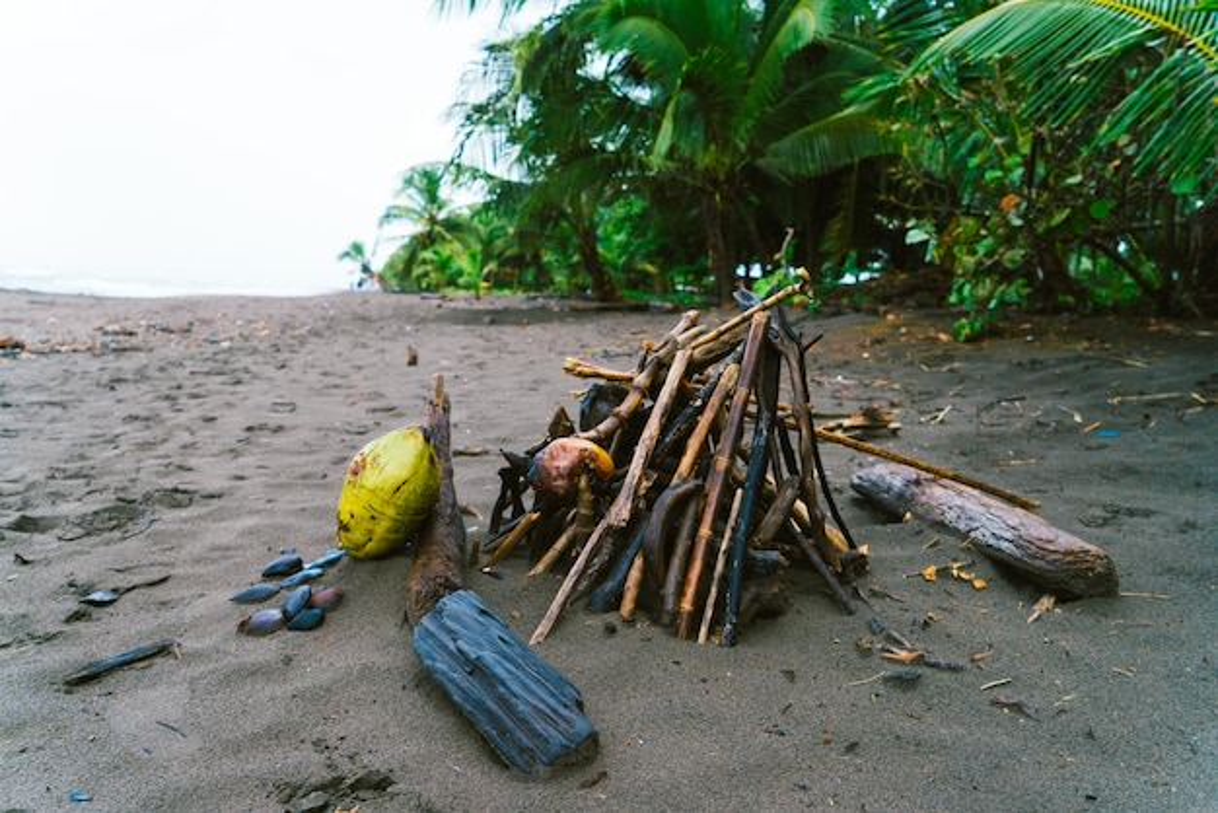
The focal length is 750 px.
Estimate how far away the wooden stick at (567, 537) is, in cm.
201.8
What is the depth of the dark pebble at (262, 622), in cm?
198.2
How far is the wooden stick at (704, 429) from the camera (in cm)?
196.5
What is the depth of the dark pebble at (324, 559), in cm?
229.9
